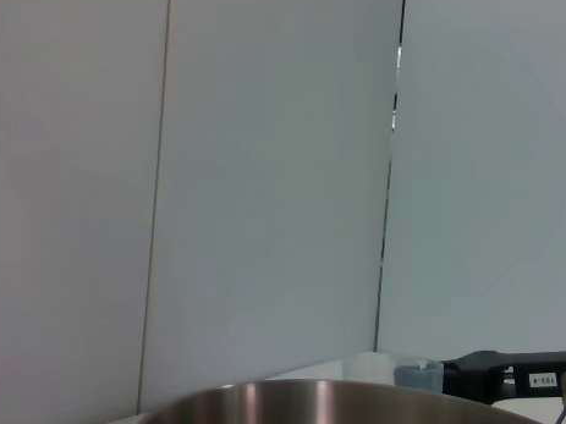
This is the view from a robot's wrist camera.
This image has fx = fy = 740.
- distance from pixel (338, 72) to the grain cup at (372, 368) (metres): 0.35
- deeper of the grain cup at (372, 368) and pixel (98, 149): grain cup at (372, 368)
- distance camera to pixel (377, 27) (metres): 0.91
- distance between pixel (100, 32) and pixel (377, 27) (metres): 0.42
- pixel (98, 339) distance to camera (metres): 0.61
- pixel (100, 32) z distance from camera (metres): 0.58
